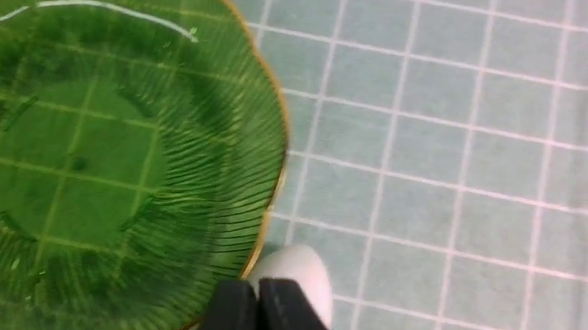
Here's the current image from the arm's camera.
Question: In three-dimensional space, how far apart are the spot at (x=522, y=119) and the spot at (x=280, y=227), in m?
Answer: Just about 0.166 m.

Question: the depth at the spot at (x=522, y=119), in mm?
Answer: Depth: 452 mm.

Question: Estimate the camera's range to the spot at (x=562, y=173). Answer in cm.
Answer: I'd say 44.6 cm.

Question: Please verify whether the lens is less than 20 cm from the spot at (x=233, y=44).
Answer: No.

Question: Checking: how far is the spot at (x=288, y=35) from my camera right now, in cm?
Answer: 45.1 cm or so.

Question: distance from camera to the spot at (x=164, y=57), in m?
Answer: Estimated at 0.435 m.

